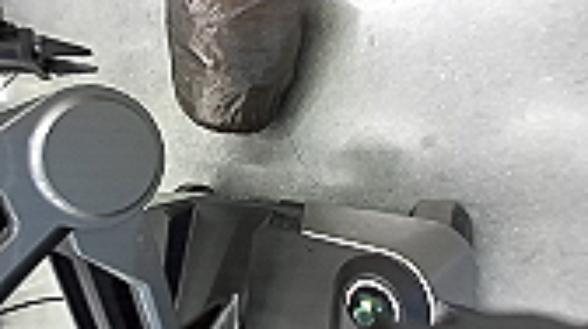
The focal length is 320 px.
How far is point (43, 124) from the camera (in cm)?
24.3
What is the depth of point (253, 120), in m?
0.632
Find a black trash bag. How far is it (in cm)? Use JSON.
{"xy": [236, 36], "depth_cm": 53.7}
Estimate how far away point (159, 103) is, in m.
1.002
